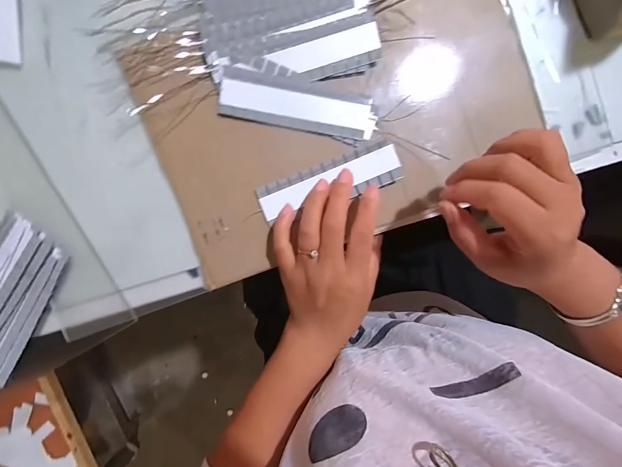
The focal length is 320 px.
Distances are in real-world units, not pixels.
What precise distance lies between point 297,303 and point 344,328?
0.048 meters

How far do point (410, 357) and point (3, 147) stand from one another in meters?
0.393

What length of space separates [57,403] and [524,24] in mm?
970

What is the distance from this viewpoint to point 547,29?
0.934ft

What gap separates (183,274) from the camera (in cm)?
29.8

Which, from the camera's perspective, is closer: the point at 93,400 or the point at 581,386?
the point at 581,386

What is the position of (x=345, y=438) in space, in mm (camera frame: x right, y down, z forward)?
(24, 143, 224)

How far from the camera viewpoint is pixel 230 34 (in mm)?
269

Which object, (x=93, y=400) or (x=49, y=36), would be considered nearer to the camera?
(x=49, y=36)

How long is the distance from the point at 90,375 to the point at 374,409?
1101 mm

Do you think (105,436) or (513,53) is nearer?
(513,53)

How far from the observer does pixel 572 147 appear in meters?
0.299

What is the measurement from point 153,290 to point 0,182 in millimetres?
162

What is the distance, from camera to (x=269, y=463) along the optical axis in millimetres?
281

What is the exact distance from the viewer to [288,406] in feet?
0.957

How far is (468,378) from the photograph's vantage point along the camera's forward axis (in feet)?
0.767

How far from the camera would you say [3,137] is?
0.279 metres

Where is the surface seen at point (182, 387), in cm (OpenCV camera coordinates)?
(-43.1, 51.7, 107.4)

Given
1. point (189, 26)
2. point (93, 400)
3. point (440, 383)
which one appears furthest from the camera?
point (93, 400)

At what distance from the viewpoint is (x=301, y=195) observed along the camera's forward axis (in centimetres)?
28.7

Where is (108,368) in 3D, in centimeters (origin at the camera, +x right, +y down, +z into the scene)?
(-64.8, 43.2, 102.3)

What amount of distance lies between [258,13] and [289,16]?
2.6 cm

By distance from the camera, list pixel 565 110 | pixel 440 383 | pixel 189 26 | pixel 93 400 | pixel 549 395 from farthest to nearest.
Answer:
pixel 93 400 > pixel 565 110 > pixel 189 26 > pixel 440 383 > pixel 549 395
